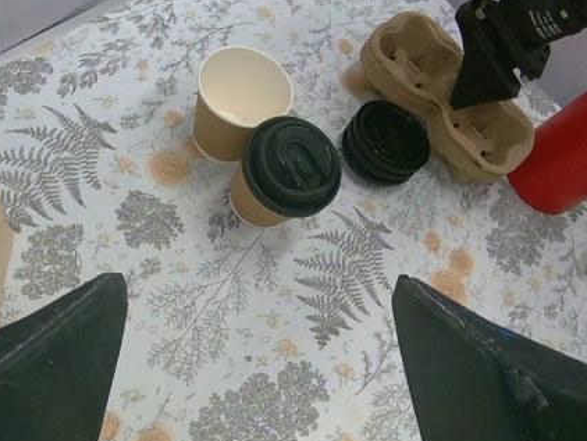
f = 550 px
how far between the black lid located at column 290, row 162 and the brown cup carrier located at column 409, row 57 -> 29.6 centimetres
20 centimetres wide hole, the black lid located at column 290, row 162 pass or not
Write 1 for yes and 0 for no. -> 1
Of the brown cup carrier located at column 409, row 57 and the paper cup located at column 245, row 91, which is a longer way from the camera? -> the brown cup carrier
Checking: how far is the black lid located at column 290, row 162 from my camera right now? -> 44.6 centimetres
